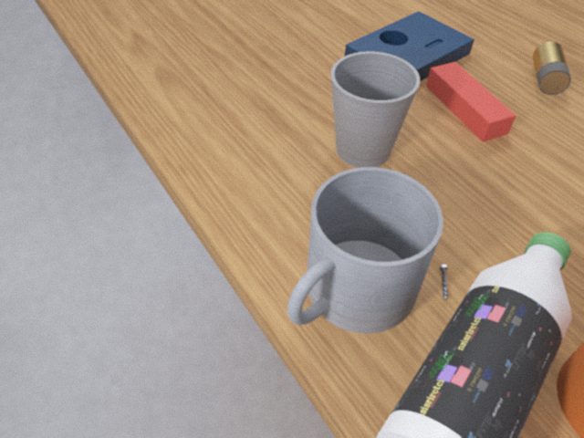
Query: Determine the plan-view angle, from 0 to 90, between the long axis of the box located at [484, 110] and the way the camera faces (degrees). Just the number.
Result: 24
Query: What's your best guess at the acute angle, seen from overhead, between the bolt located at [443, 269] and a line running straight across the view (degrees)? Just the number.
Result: 82
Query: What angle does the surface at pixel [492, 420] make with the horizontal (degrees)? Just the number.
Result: 25
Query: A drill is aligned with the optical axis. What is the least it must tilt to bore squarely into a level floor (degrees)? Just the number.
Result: 41
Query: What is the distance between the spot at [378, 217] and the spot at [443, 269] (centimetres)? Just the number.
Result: 7.0
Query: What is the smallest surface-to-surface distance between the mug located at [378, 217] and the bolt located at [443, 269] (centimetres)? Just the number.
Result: 1.9
